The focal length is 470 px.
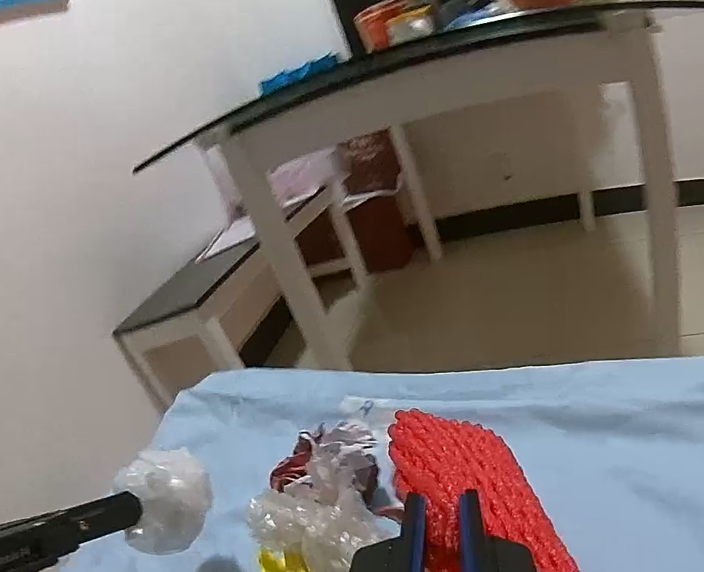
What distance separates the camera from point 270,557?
0.238 metres

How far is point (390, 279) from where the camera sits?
184.3 cm

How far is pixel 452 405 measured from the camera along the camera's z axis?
0.315m

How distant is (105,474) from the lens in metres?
0.982

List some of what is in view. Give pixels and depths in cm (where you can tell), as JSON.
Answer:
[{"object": "clear wrapper", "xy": [363, 407]}, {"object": "light blue cloth", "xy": [639, 449], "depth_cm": 22.1}, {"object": "crinkled clear plastic bag", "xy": [313, 530]}]

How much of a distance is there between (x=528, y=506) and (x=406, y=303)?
1512mm

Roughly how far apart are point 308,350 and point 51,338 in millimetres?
858

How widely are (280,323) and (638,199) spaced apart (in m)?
1.477

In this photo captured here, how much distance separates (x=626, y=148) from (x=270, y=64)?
1.446 metres

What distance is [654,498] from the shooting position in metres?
0.189

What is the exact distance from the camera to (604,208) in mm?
1677

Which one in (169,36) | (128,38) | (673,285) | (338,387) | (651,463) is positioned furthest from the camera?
(169,36)

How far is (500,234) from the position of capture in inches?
72.10

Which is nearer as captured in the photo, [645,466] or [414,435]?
[414,435]

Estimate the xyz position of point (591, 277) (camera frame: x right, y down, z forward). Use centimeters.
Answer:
(72.9, -4.8, 133.4)

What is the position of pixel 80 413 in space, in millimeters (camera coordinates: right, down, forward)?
(-661, 256, 967)

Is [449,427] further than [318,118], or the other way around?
[318,118]

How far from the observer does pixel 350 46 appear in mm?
1464
